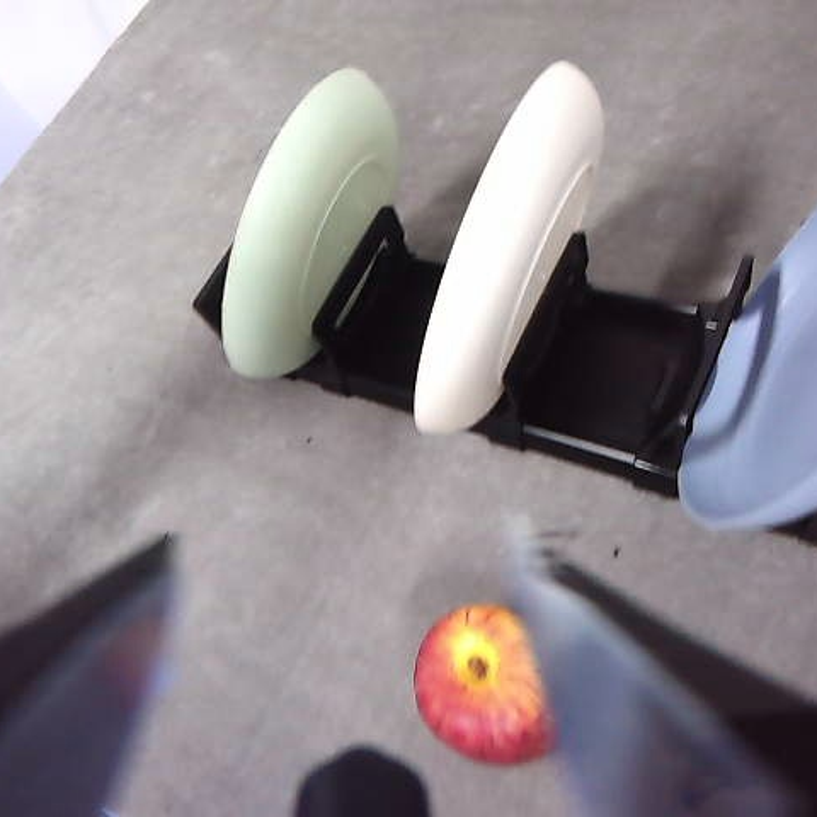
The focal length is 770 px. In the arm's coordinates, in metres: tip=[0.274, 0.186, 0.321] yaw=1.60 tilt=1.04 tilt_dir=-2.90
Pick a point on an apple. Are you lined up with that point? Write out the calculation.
Apple: at (480, 681)
Where the gripper would land if lowered vertically: below the picture
Error right in the picture ≈ -0.023 m
Error up in the picture ≈ 0.050 m
Picture right, in the arm's axes = (cos(yaw), sin(yaw)) = (cos(1.60), sin(1.60)) = (-0.029, 1.000)
Picture up, in the arm's axes = (-sin(yaw), cos(yaw)) = (-1.000, -0.029)
Move = error right × picture right + error up × picture up = -0.023 × (-0.029, 1.000) + 0.050 × (-1.000, -0.029) = (-0.049, -0.024) m
Goal = tip + move = (0.274, 0.186) + (-0.049, -0.024) = (0.225, 0.162) m
Length of the move = √((-0.049)² + (-0.024)²) = 0.055 m
Lined up (within 0.02 m)? 0.055 ≥ 0.02, so no
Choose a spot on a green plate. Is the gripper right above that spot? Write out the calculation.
Green plate: at (303, 222)
Where the gripper would land if lowered vertically: below the picture
Error right in the picture ≈ -0.076 m
Error up in the picture ≈ 0.270 m
Picture right, in the arm's axes = (cos(yaw), sin(yaw)) = (cos(1.60), sin(1.60)) = (-0.029, 1.000)
Picture up, in the arm's axes = (-sin(yaw), cos(yaw)) = (-1.000, -0.029)
Move = error right × picture right + error up × picture up = -0.076 × (-0.029, 1.000) + 0.270 × (-1.000, -0.029) = (-0.268, -0.084) m
Goal = tip + move = (0.274, 0.186) + (-0.268, -0.084) = (0.006, 0.102) m
Length of the move = √((-0.268)² + (-0.084)²) = 0.281 m
Lined up (within 0.02 m)? 0.281 ≥ 0.02, so no
